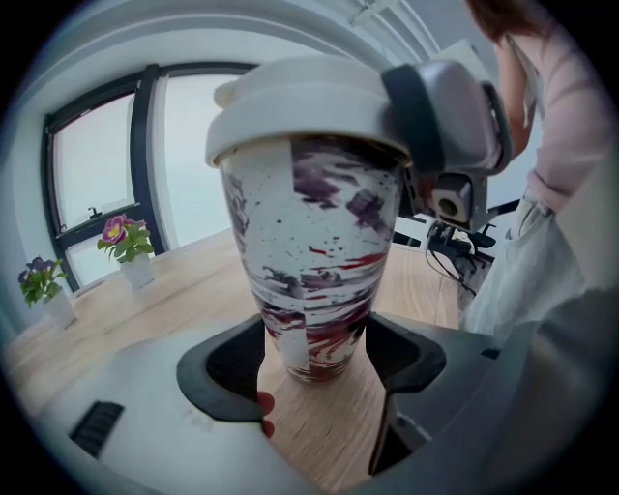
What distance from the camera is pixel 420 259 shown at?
31.7cm

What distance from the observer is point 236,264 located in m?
0.300

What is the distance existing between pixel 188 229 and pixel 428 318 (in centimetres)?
114.1

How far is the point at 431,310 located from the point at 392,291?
70mm

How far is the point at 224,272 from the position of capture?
269mm

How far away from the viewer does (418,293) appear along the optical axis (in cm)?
20.9

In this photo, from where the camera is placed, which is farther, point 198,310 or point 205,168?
point 205,168

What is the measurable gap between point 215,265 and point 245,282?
118mm

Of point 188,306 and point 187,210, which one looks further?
point 187,210

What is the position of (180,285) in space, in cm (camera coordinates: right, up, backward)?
(-25.1, -7.7, -21.7)

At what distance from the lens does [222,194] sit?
0.814 meters

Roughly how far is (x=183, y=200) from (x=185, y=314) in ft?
2.905

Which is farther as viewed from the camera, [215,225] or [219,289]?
[215,225]

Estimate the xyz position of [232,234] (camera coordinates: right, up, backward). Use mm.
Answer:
(-303, 43, -516)

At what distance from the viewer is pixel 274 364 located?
117 mm

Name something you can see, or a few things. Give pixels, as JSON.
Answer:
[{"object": "travel cup", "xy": [315, 261]}]

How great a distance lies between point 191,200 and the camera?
720 millimetres

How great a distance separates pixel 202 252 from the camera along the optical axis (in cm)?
35.9
